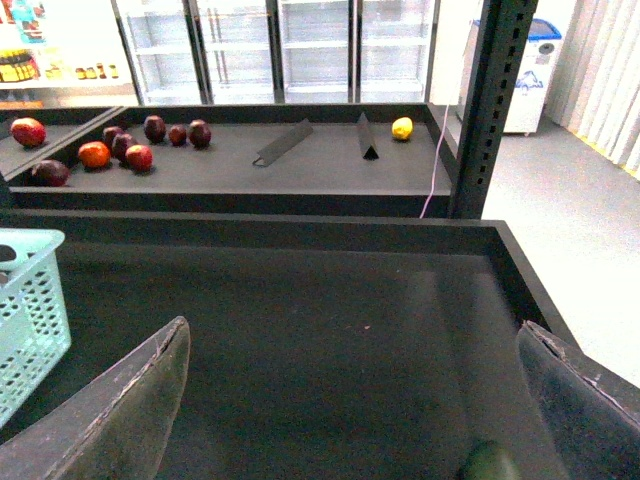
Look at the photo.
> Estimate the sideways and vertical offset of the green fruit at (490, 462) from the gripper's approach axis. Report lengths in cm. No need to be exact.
17 cm to the right / 34 cm down
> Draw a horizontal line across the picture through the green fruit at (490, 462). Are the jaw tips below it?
no
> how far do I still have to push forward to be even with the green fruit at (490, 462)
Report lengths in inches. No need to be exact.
approximately 7 in
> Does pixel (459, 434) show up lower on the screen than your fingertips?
yes
